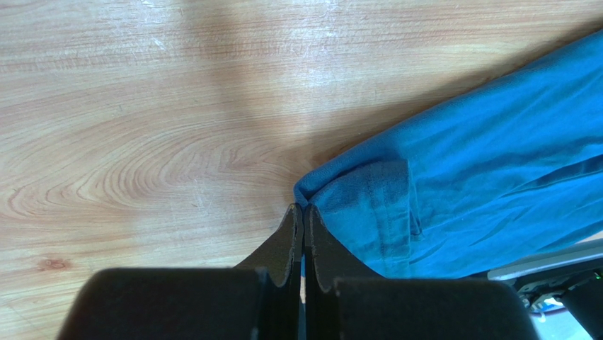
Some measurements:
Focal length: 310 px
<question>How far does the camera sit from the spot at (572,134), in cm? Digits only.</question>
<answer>19.5</answer>
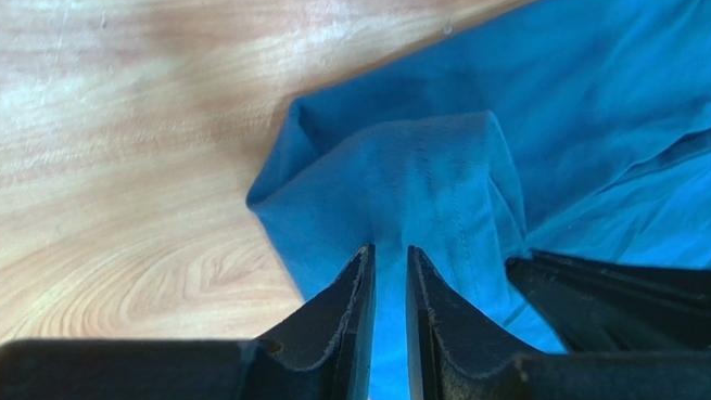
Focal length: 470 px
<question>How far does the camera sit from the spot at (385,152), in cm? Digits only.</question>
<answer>15.0</answer>
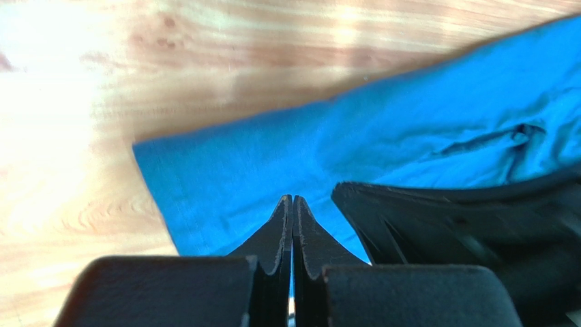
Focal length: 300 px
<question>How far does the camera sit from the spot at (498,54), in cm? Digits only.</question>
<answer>28.0</answer>
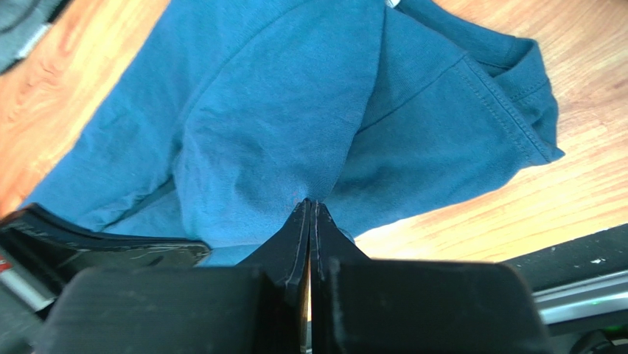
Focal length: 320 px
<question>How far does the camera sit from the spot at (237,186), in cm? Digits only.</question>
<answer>21.7</answer>
